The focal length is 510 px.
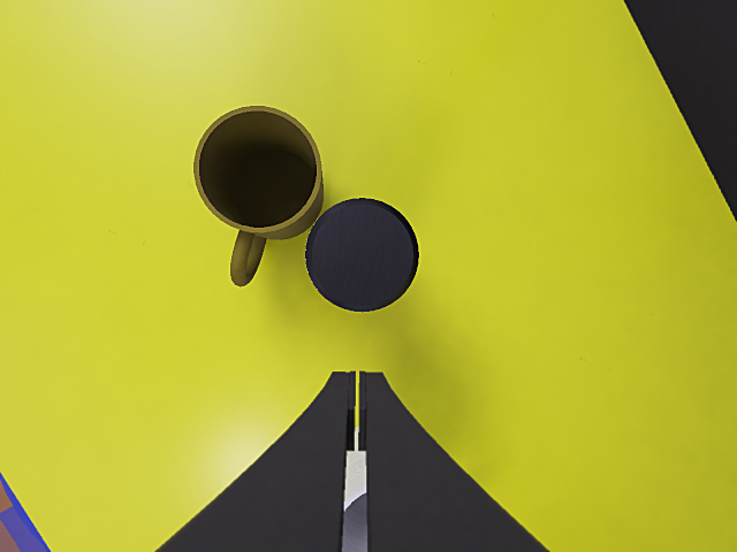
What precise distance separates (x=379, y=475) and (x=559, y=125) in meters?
0.395

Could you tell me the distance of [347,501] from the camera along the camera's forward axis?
305 mm

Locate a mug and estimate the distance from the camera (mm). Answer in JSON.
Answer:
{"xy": [259, 181], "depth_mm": 400}

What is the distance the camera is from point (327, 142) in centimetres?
40.7

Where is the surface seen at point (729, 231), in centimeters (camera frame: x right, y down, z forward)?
(30.9, -3.8, 43.5)

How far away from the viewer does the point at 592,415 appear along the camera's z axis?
431 mm

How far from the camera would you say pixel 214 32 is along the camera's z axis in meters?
0.398

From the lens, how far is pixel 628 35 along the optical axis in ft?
1.388

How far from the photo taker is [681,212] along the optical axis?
43.1 centimetres

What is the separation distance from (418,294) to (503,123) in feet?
0.516

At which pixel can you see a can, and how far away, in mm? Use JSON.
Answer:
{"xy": [362, 254], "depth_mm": 290}

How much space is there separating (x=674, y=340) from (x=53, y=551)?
1.756 feet

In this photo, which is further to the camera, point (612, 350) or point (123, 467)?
point (612, 350)

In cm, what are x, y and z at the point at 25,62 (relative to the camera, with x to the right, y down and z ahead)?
(-26.1, -16.3, 38.8)

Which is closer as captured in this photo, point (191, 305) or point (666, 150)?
point (191, 305)

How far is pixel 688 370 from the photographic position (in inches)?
17.17

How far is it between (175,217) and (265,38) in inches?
6.23

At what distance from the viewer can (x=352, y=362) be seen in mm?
414
